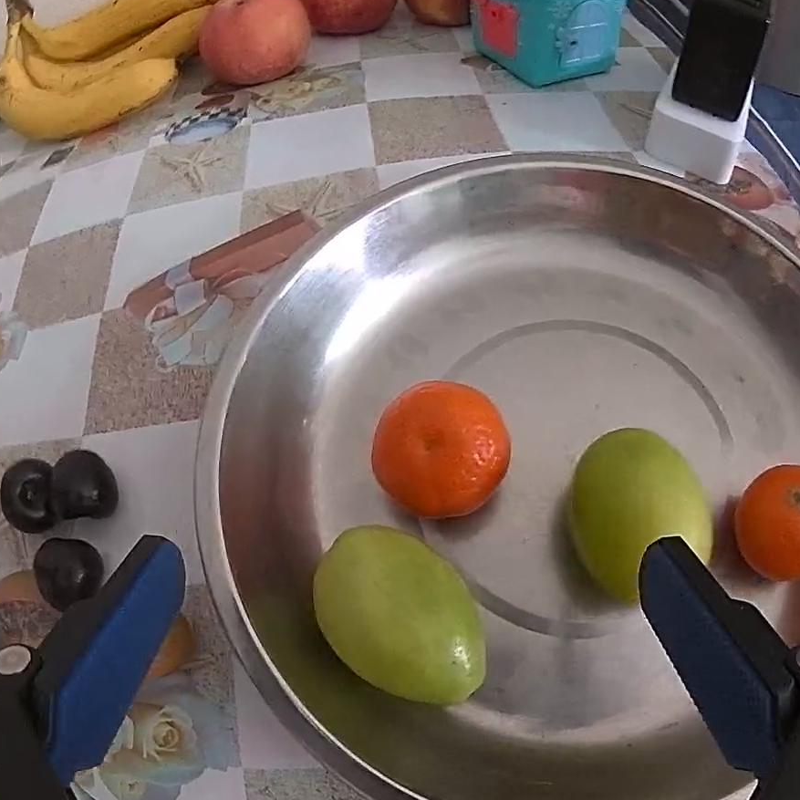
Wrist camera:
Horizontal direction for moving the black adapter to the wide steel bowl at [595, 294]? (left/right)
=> Left
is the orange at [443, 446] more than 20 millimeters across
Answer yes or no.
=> Yes
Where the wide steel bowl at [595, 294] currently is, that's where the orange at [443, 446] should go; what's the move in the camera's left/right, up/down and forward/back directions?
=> Right by 64 millimeters, then up by 52 millimeters, then forward by 60 millimeters
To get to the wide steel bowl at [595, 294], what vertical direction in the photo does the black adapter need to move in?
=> Down
